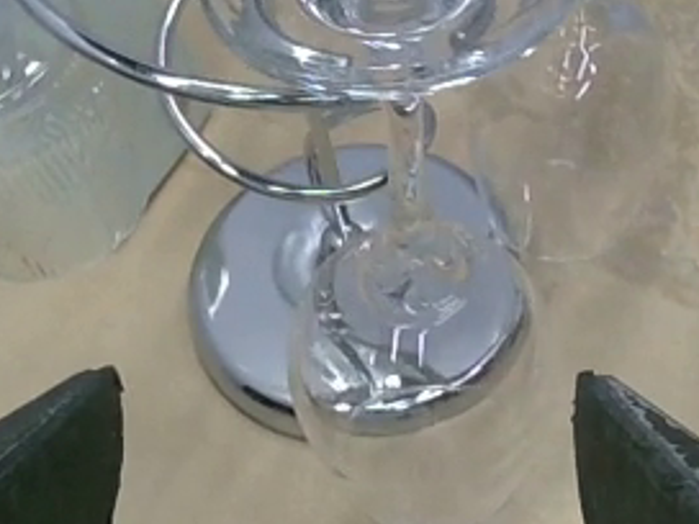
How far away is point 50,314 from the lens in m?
0.469

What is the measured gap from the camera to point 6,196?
0.288 meters

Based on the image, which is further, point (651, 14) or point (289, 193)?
point (651, 14)

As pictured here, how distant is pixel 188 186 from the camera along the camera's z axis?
501 millimetres

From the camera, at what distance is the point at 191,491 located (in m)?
0.407

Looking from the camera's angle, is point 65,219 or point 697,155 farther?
point 697,155

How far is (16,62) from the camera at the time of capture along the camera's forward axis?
0.886 feet

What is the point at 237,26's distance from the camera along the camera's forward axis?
18.1 cm

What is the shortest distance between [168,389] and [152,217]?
97 mm

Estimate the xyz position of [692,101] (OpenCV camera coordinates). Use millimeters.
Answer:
(171, -80, 489)

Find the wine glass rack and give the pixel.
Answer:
[235, 314]

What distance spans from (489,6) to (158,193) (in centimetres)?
34.2

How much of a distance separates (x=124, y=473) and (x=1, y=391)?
0.244 feet

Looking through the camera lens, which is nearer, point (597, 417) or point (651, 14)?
point (597, 417)

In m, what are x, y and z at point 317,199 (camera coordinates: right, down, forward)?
(-0.009, -0.019, 0.308)

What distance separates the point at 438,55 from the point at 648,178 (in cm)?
31.7

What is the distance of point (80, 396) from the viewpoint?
5.27 inches

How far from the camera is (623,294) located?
1.414 ft
